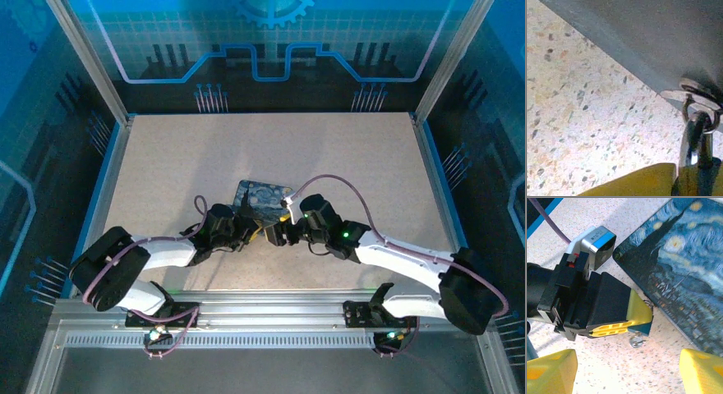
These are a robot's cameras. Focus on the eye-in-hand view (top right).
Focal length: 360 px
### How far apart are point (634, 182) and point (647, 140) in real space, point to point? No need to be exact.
Around 9 centimetres

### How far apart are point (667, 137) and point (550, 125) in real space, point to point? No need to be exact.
Around 8 centimetres

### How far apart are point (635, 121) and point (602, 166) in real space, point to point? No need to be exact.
Around 2 centimetres

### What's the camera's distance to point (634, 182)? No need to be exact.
Around 8 centimetres

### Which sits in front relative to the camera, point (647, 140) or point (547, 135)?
Point (547, 135)

